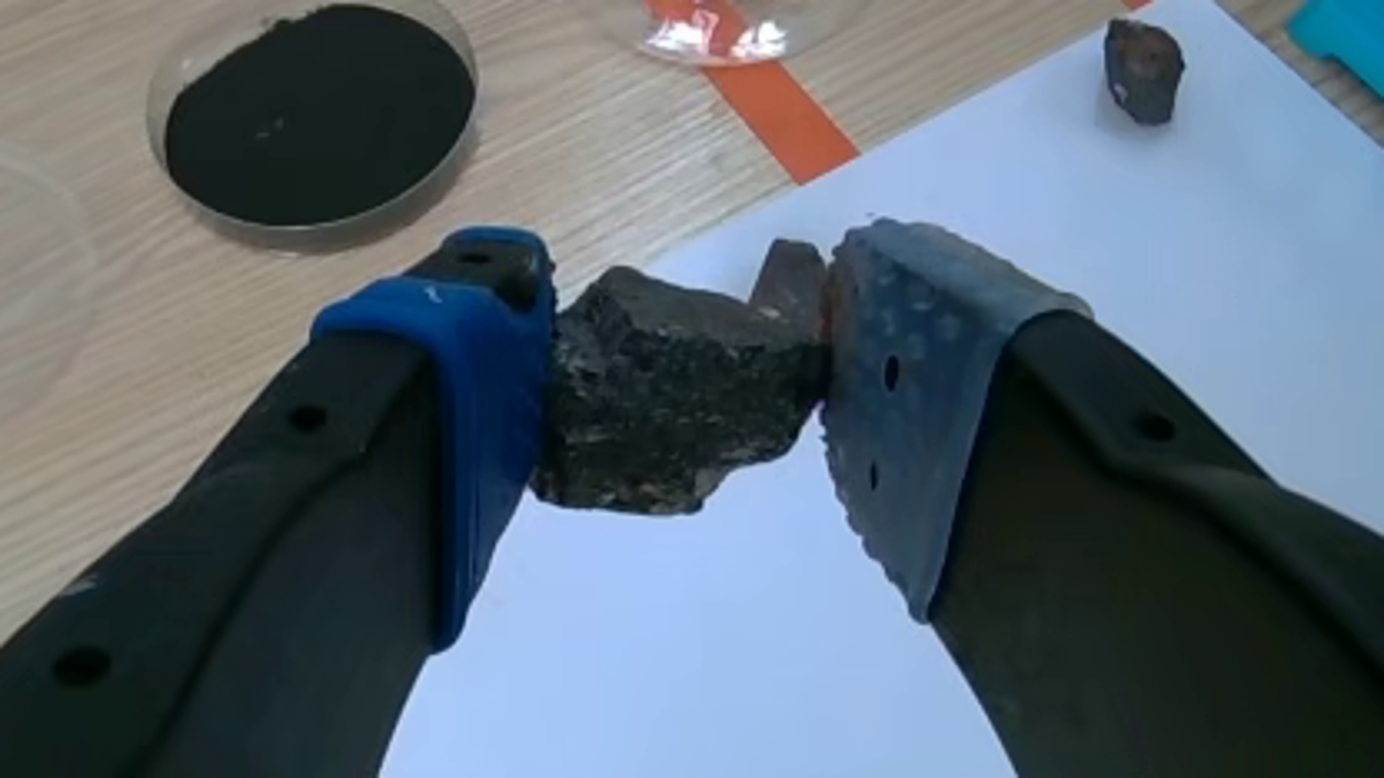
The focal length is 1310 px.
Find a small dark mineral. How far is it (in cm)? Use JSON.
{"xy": [1142, 58], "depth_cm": 33.4}
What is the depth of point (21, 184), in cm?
34.9
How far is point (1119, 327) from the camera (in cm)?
31.5
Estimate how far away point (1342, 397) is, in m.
0.304
